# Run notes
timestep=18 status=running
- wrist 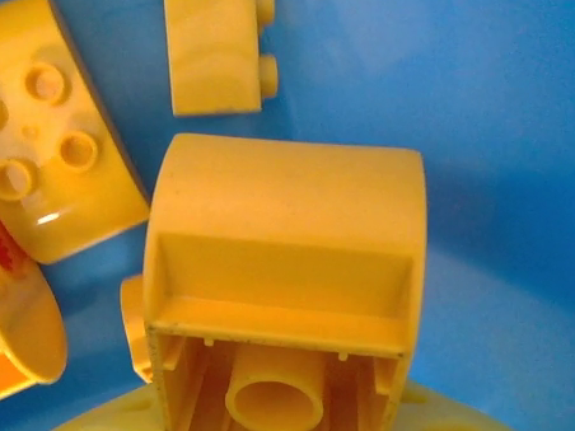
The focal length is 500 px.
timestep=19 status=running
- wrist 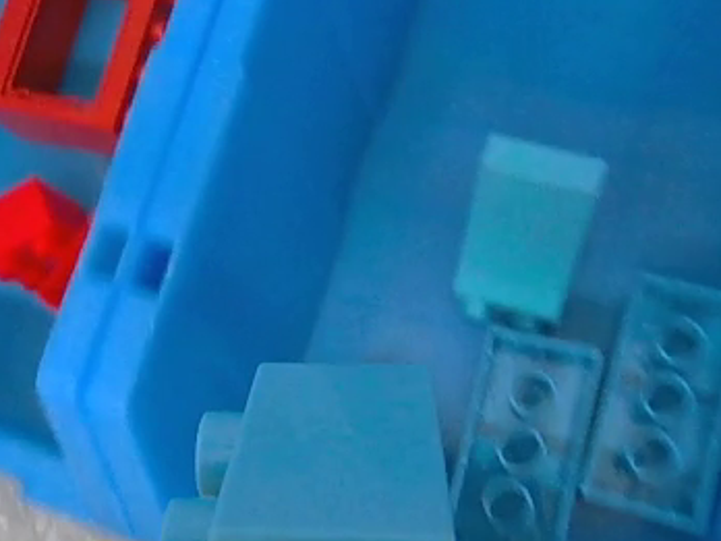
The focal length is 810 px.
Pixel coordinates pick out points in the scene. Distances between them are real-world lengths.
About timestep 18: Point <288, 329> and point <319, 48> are 10 cm apart.
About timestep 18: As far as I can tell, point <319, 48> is 14 cm from the camera.
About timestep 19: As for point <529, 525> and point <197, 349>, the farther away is point <529, 525>.
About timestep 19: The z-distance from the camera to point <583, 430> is 23 cm.
